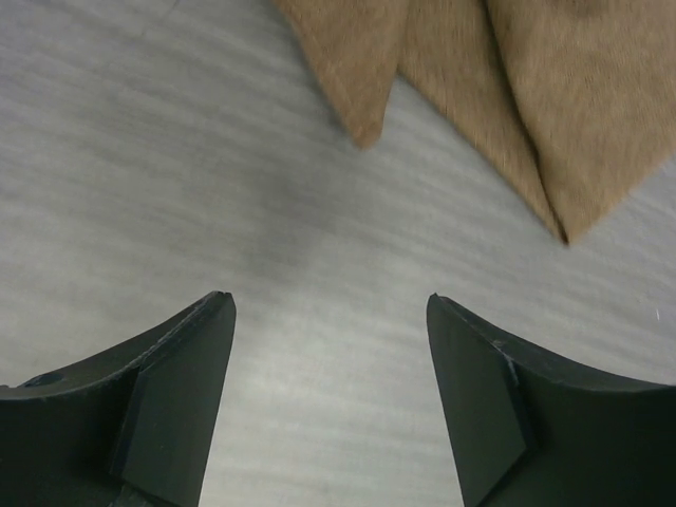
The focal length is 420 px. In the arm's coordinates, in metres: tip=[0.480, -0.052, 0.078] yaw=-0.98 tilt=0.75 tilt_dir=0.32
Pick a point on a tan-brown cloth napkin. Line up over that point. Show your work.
Tan-brown cloth napkin: pixel (560, 87)
Spot straight below the gripper: (302, 275)
Offset right in the image ≈ 0.114 m
Offset up in the image ≈ 0.087 m
Image right, in the arm's axes = (cos(yaw), sin(yaw)) = (cos(-0.98), sin(-0.98)) = (0.557, -0.830)
Image up, in the arm's axes = (-sin(yaw), cos(yaw)) = (0.830, 0.557)
Move = offset right × image right + offset up × image up = 0.114 × (0.557, -0.830) + 0.087 × (0.830, 0.557) = (0.136, -0.046) m
New position = tip + move = (0.480, -0.052) + (0.136, -0.046) = (0.616, -0.098) m
Distance to move = √(0.136² + (-0.046)²) = 0.144 m
Already lined up (within 0.02 m)? 0.144 ≥ 0.02, so no
